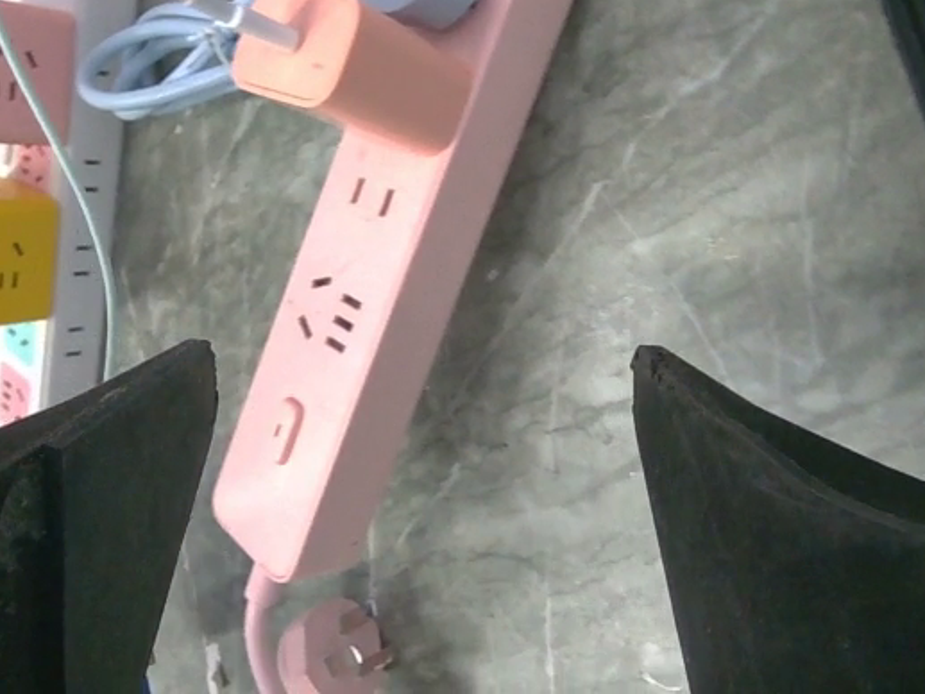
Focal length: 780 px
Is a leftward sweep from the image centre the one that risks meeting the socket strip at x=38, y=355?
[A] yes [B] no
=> A
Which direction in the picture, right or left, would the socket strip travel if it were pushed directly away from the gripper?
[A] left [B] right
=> A
